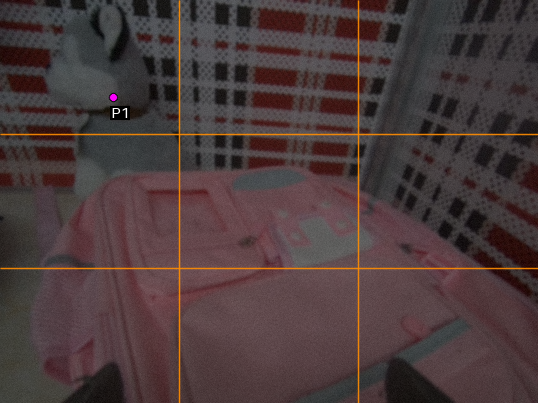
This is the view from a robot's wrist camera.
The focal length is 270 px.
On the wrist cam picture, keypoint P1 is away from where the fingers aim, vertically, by 3.1 inches up.
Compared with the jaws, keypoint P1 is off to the left.
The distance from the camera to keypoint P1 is 13.2 inches.
